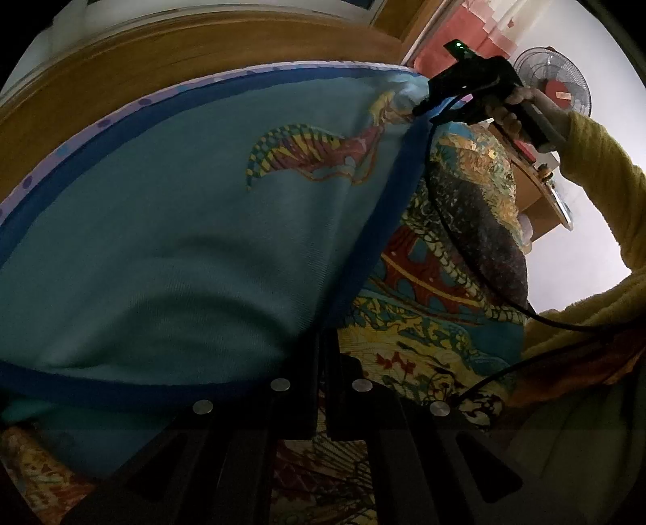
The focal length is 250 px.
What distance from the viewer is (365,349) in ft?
0.41

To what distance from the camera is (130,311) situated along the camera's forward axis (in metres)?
0.09

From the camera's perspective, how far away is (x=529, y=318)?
178 mm

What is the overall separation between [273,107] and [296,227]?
0.14m

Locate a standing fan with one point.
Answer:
[554,80]

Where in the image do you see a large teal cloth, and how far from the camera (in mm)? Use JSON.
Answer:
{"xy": [169, 250], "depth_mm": 107}

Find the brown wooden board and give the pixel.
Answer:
(121, 80)

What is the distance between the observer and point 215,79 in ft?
0.58

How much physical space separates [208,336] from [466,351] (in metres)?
0.16

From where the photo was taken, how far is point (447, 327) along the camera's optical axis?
0.14 m

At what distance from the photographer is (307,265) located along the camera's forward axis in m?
0.13

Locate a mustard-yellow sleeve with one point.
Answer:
[602,178]

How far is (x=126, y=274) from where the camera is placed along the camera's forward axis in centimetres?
9.4

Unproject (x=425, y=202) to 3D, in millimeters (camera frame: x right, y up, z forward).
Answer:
(89, 61, 195)

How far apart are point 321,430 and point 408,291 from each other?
0.10 meters

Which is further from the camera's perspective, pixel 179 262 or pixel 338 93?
pixel 338 93

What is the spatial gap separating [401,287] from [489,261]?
0.404ft

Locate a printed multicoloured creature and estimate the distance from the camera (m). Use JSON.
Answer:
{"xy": [310, 153], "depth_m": 0.175}

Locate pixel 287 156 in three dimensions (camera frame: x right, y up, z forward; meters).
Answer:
(-0.025, 0.086, 0.165)

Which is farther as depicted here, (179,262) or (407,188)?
(407,188)

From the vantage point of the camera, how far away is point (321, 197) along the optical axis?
0.16m

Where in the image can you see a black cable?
(476, 274)

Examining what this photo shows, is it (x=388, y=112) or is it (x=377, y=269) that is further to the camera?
(x=388, y=112)
